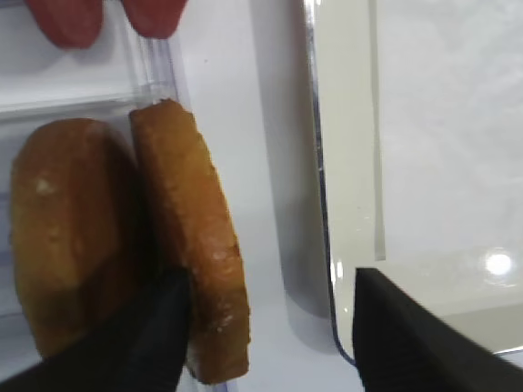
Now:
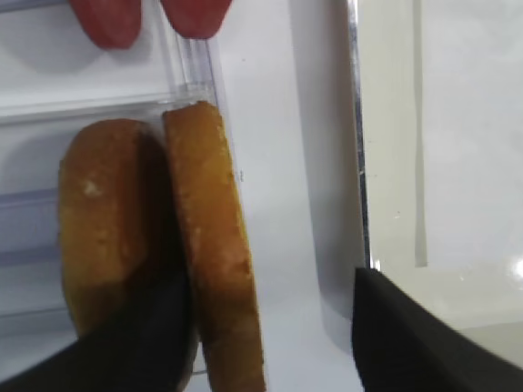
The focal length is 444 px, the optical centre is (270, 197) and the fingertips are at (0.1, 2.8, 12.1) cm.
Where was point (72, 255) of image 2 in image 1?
[24, 254]
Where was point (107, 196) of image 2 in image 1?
[60, 194]
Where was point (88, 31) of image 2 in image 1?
[45, 30]
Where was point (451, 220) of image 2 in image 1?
[408, 214]
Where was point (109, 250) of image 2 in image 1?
[61, 247]
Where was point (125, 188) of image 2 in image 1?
[79, 186]
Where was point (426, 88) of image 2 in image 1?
[382, 87]
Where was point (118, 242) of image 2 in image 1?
[70, 238]
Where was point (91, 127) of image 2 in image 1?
[46, 126]
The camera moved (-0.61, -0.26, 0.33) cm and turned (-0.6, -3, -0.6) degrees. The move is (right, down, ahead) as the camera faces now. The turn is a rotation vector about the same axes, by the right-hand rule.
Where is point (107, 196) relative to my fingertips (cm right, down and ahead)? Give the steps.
Same point in image 1: (60, 194)
Lens distortion: small
With the camera's turn undone = (60, 194) rotated by (0.6, 3, 0.6) degrees = (88, 187)
Shift in x = 88 - 107 = -19 px
Pixels from centre = 88 - 270 = -182 px
Depth = (focal length × move right - pixels from centre × move ahead) / shift = (444 × (-0.61) - (-182) × 0.33) / (-19) = (-270.84 - (-60.06)) / (-19) = -210.78 / (-19) = 11.1 cm
Right of the camera = (x - centre x) × depth / focal length = (107 - 270) × 11.1 / 444 = -4.1 cm
Down from the camera = (y - centre y) × depth / focal length = (196 - 197) × 11.1 / 444 = 0.0 cm
From the fingertips = (right, down, depth) - fingertips = (-4.1, 0.0, 11.1) - (0.1, 2.8, 12.1) = (-4.2, -2.8, -1.0) cm
Would closing now pinch that exact spot? no
